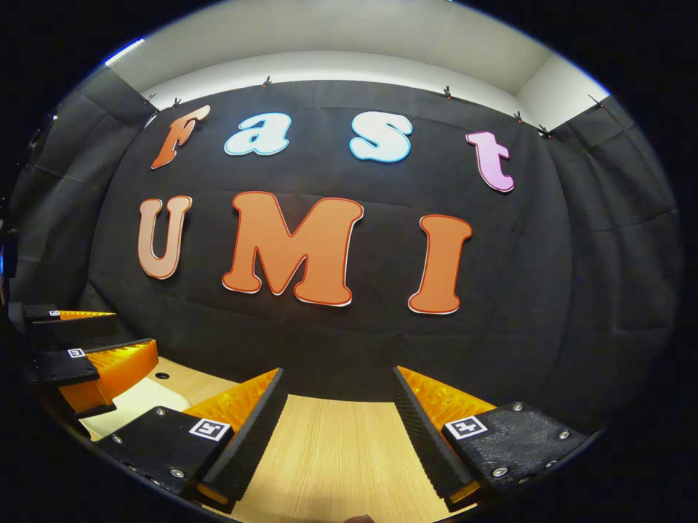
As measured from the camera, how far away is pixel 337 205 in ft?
2.01

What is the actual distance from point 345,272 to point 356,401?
1.603 feet

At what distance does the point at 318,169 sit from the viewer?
2.068 ft

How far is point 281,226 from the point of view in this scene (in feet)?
1.99

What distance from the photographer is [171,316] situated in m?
0.60

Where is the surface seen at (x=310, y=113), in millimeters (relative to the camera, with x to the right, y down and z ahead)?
(-126, -589, 654)

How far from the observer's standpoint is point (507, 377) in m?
0.60

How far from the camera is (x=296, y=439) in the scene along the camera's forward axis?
16.15 inches

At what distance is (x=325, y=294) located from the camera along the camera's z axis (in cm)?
59.5

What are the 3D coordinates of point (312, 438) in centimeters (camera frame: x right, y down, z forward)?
(-8.6, 51.4, 42.7)

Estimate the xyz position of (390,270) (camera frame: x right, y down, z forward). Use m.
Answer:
(0.108, 0.027, 0.606)

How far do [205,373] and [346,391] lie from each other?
511 millimetres

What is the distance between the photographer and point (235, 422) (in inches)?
2.71

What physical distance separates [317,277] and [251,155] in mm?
501

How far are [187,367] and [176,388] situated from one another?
15.6 cm

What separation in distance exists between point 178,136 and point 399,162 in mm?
892

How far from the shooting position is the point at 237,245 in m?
0.60

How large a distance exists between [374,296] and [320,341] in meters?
0.20
